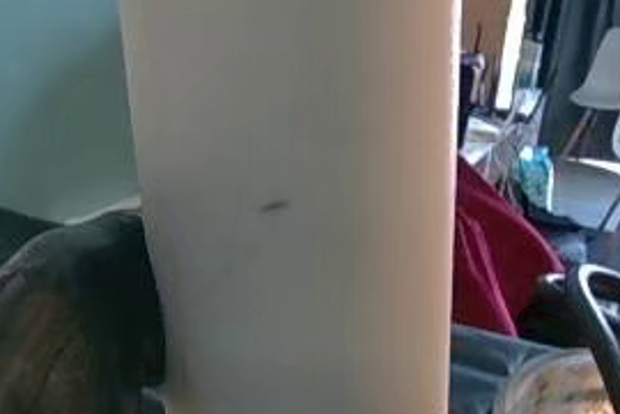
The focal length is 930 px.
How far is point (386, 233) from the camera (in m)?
0.084
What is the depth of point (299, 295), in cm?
8.3
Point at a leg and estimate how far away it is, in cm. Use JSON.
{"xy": [288, 136], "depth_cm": 7.7}
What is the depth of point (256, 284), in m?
0.083
